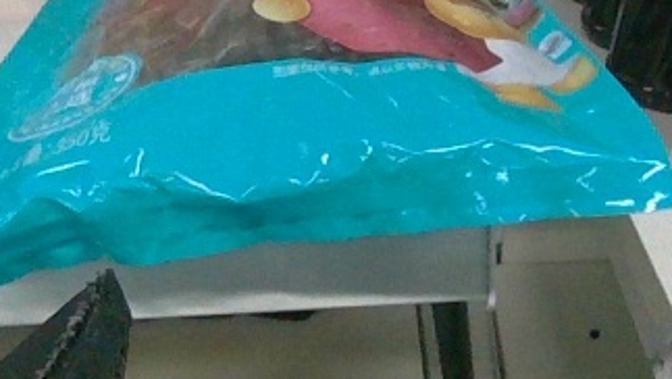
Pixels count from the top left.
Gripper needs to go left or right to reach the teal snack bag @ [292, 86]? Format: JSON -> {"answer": "left"}
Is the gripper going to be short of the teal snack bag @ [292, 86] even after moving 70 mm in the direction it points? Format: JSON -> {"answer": true}
